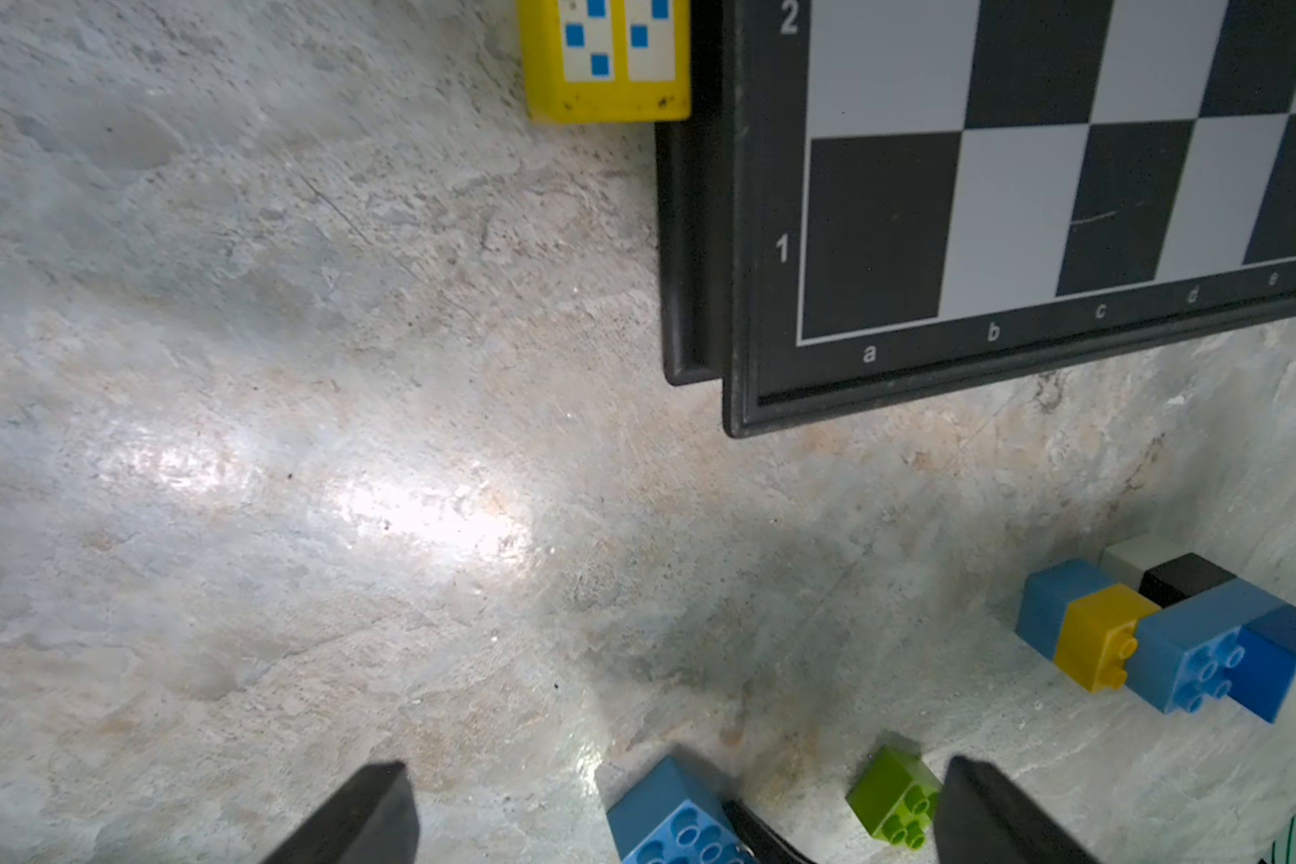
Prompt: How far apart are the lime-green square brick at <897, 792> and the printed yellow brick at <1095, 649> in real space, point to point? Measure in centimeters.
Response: 10.0

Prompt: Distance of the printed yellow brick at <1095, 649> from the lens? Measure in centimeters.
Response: 25.8

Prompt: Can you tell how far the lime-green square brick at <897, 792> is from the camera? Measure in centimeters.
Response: 27.3

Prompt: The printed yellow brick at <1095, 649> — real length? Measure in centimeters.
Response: 4.4

